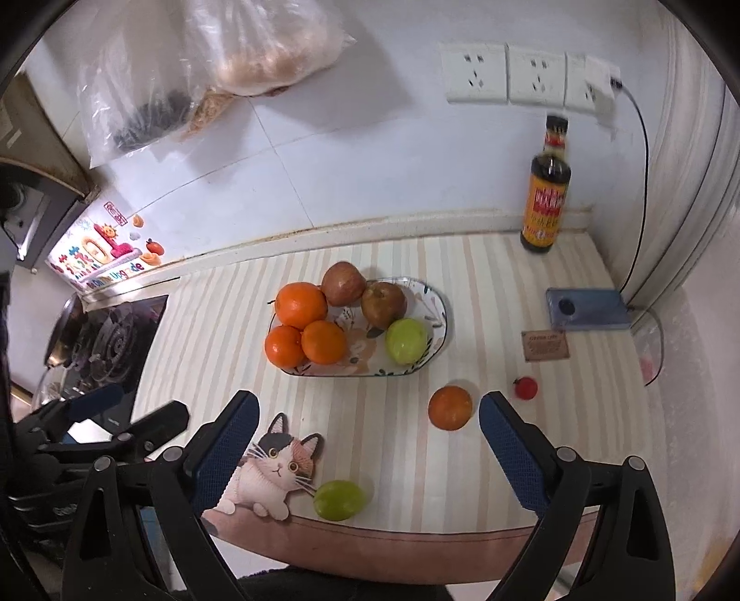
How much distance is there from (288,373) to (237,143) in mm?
370

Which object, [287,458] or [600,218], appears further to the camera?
[600,218]

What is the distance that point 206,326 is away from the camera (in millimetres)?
531

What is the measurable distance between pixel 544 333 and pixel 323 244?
428mm

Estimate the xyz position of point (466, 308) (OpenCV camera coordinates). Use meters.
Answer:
(0.151, -0.009, 0.418)

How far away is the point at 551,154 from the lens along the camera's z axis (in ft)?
0.967

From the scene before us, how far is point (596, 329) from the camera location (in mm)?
340

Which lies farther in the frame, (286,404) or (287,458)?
(286,404)

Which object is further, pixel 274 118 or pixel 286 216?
pixel 286 216

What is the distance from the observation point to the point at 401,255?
19.68 inches

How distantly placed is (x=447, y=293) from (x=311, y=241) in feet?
0.922

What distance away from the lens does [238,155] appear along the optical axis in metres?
0.380

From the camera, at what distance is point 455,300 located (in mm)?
429

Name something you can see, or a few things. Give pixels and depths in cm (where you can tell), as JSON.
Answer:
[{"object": "cable", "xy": [646, 154]}, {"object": "green fruit", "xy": [338, 499], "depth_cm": 27.8}, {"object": "small card", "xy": [545, 345], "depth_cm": 35.5}, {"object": "patterned oval plate", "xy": [440, 320], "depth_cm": 39.1}, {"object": "sauce bottle", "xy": [545, 203], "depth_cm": 34.2}]

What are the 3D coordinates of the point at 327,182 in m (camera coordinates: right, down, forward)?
(-0.068, -0.219, 0.436)

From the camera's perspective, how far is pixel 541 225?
0.380 meters

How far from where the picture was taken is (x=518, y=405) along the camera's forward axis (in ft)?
1.068

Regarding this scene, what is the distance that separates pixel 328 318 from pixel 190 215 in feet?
1.240
